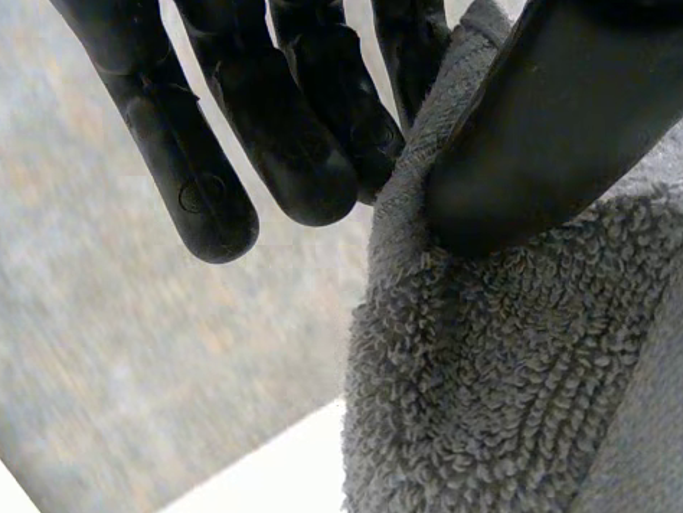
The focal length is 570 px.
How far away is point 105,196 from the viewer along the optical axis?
65.5 cm

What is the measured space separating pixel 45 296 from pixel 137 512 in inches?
10.93

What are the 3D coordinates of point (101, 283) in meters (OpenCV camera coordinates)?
(-0.271, 0.030, 0.662)

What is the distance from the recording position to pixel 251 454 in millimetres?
713

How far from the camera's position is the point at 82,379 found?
2.189ft

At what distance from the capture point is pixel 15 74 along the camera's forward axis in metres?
0.625

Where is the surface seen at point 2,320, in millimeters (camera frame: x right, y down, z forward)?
(-369, 70, 644)

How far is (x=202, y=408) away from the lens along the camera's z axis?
699mm

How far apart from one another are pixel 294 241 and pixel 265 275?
5.5 centimetres

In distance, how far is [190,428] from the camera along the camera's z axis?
2.292ft

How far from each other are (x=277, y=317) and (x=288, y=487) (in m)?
0.198

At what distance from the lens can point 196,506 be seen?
2.182ft

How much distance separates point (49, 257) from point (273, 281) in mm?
247

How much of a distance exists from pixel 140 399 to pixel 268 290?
0.639ft

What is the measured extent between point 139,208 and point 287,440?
32.8cm

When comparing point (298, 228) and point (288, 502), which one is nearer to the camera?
point (288, 502)

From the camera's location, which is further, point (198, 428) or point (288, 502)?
point (198, 428)

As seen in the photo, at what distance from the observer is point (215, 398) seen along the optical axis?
0.702 m

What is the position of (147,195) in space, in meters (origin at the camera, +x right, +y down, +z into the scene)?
(-0.221, -0.070, 0.664)

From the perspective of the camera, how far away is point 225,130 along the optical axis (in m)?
0.675
